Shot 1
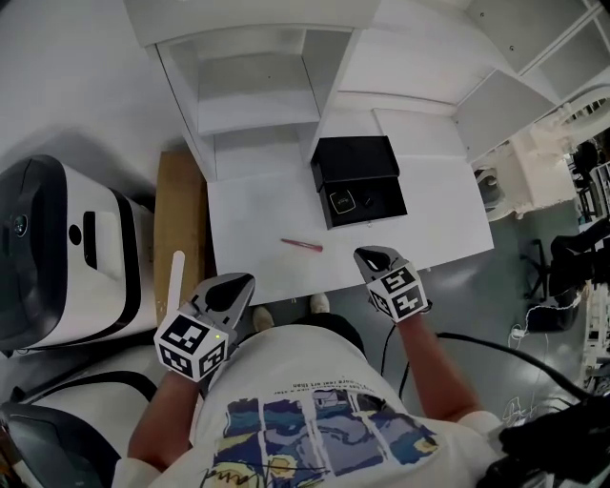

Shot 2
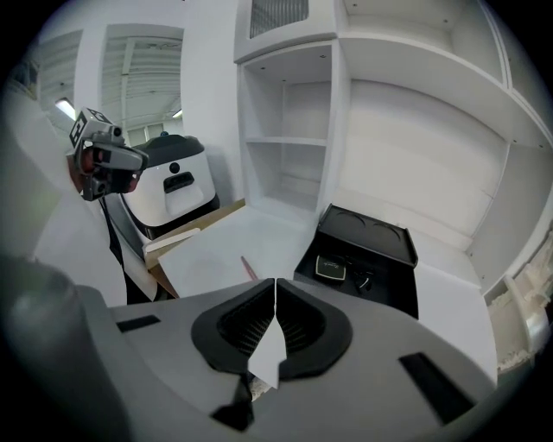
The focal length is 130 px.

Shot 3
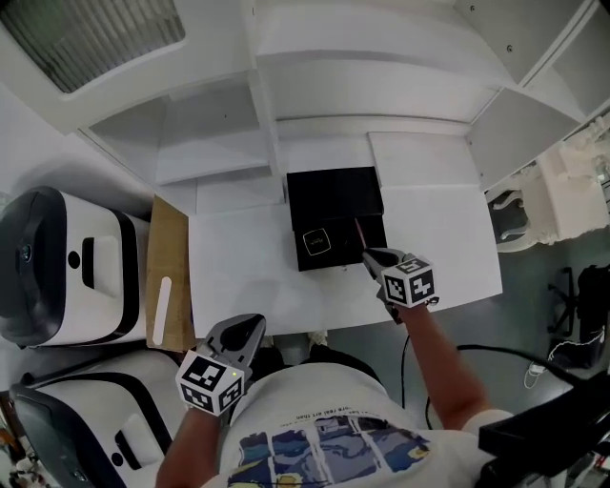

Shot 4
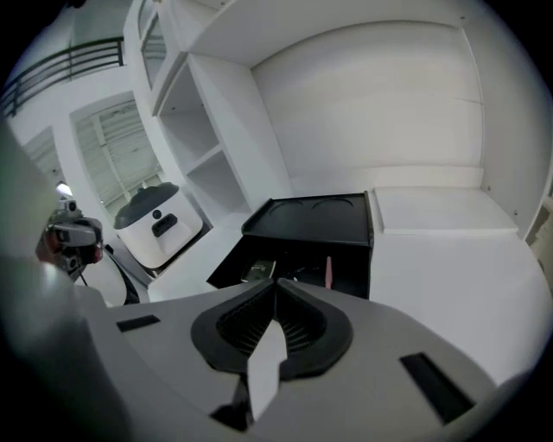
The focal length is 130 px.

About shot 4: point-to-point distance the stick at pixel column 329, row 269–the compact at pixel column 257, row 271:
12.6 centimetres
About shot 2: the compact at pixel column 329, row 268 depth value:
25.5 centimetres
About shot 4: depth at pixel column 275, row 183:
40.4 centimetres
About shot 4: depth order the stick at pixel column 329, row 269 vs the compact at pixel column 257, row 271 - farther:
The compact
